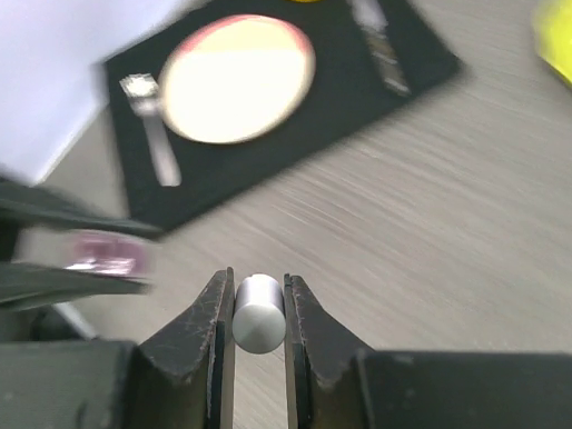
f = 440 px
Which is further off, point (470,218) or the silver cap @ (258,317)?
point (470,218)
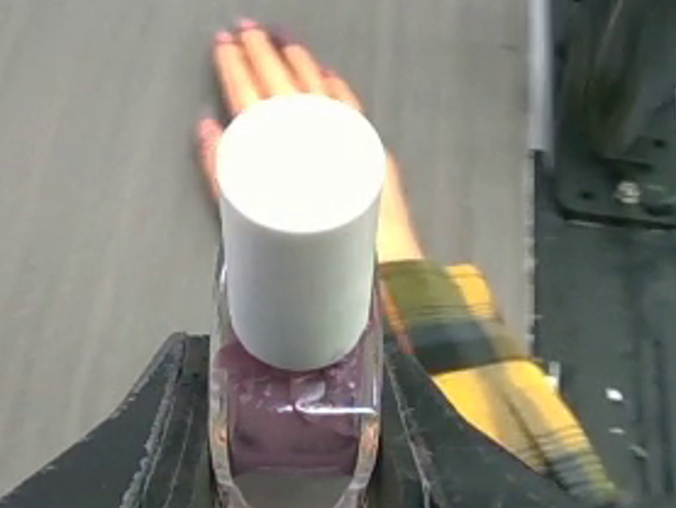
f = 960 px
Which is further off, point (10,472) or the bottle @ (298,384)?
point (10,472)
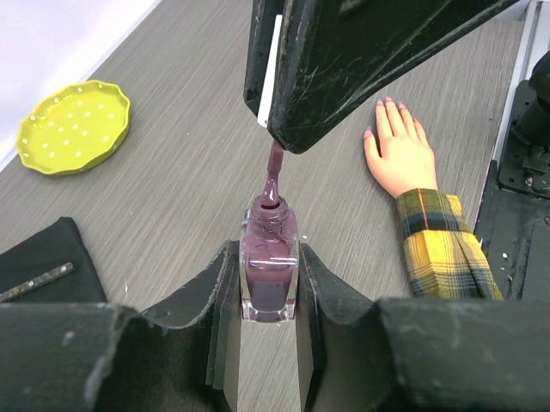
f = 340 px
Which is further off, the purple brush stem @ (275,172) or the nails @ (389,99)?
nails
